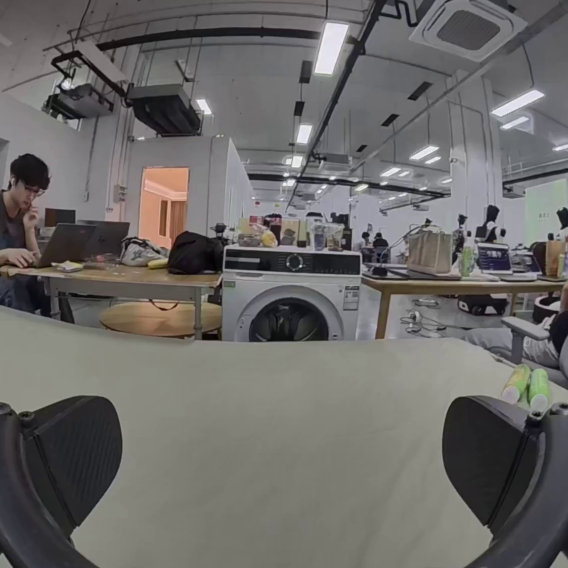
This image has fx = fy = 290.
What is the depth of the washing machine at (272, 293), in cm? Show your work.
Actual size: about 57.6 cm
Edges: (222, 293), (359, 294)
Size in pixels = sqrt((359 - 222)^2 + (294 - 293)^2) = 137 px
Distance from the camera = focal length * actual size / size in pixels = 290 * 57.6 / 137 = 121.9 cm
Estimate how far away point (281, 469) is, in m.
0.33
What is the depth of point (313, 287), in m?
1.18
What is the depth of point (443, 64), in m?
4.91
